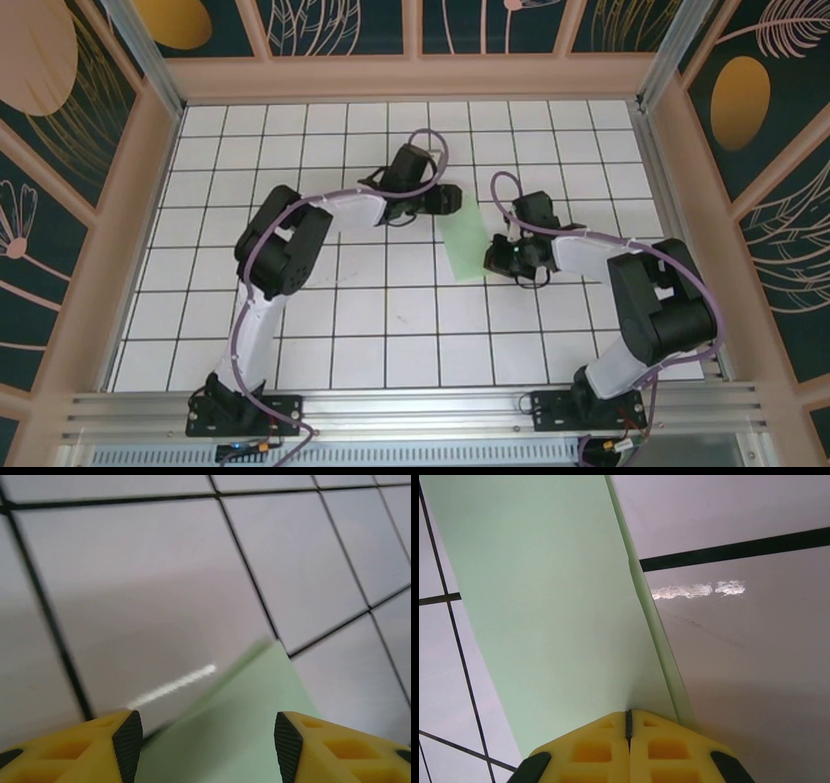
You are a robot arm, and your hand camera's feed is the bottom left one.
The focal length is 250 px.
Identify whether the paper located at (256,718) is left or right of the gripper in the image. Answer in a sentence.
Relative to my fingers, the paper located at (256,718) is on my right.
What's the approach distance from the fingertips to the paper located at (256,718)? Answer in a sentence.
Along the gripper's pointing direction, the paper located at (256,718) lies ahead of the fingertips by 2.3 centimeters.
